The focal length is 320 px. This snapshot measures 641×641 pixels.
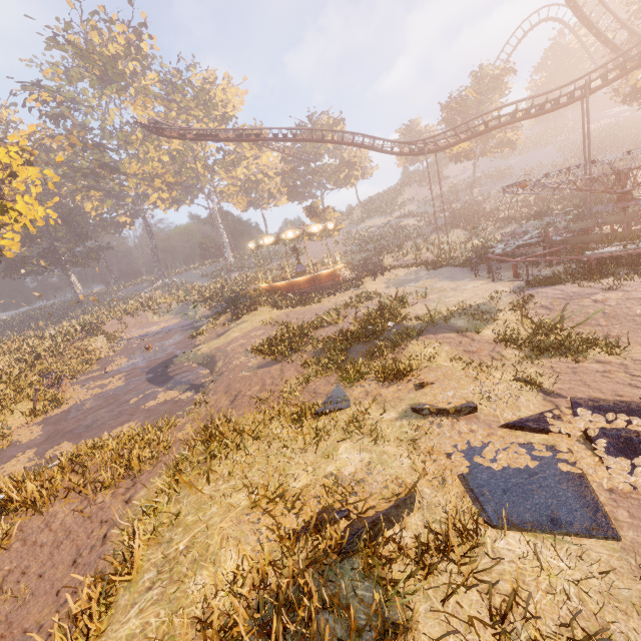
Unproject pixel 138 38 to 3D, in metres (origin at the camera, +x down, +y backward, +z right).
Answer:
(-43.74, -49.72, -28.20)

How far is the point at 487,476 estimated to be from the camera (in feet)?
15.6

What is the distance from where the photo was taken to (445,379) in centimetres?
729

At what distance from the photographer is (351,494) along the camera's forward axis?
15.9 feet

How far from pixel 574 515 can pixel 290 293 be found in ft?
77.9

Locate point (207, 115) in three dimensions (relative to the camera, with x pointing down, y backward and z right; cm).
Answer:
(-3327, -5206, -1830)

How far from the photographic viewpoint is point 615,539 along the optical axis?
139 inches

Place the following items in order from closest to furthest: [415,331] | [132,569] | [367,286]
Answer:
[132,569] → [415,331] → [367,286]

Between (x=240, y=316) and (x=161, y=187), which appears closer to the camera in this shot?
(x=240, y=316)

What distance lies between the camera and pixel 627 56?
25.2 meters

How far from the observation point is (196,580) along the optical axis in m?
3.68

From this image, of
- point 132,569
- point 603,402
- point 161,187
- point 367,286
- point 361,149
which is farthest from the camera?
point 361,149

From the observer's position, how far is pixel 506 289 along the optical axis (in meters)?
12.8

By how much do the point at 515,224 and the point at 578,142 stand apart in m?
34.0

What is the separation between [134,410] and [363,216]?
58.4 meters

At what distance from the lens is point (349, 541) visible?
394 cm

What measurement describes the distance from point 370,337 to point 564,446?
6.50 meters

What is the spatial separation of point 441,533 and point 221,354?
12135 millimetres

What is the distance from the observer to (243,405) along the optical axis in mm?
8602

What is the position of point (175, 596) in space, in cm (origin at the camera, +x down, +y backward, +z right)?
(307, -356, -161)

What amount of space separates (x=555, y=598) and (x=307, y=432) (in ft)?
14.0
